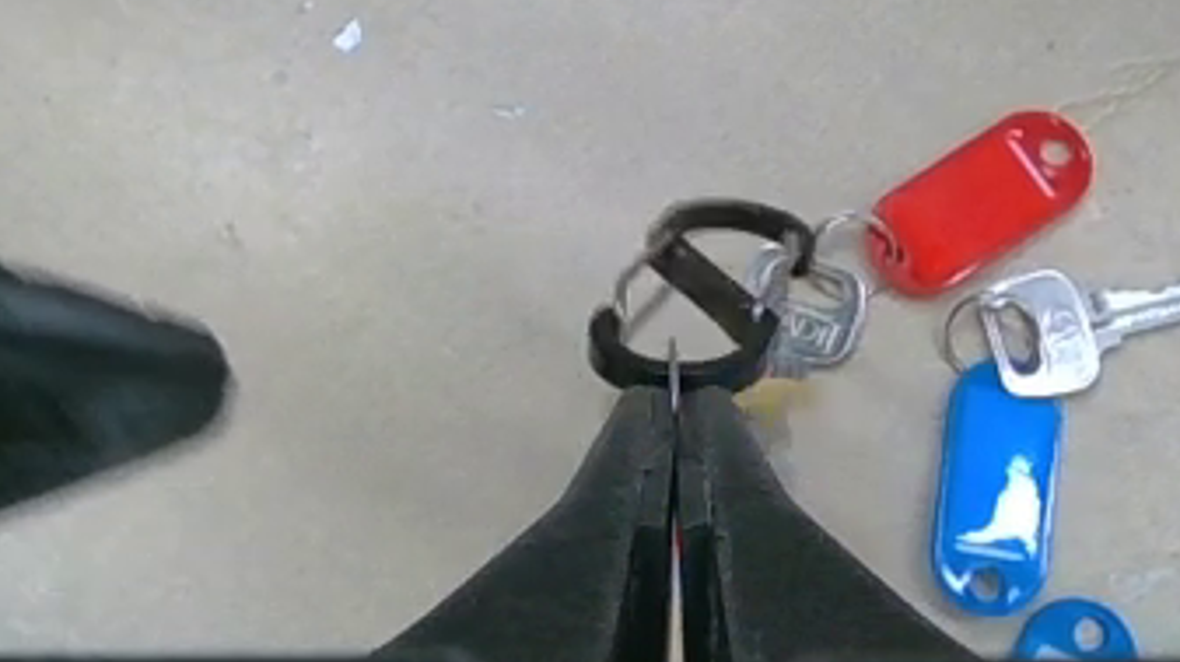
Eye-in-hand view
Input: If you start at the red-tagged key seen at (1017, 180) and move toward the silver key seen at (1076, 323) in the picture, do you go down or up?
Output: down
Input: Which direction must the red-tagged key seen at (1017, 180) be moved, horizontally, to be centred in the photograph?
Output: left
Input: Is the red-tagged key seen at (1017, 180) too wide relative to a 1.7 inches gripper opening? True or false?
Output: False.
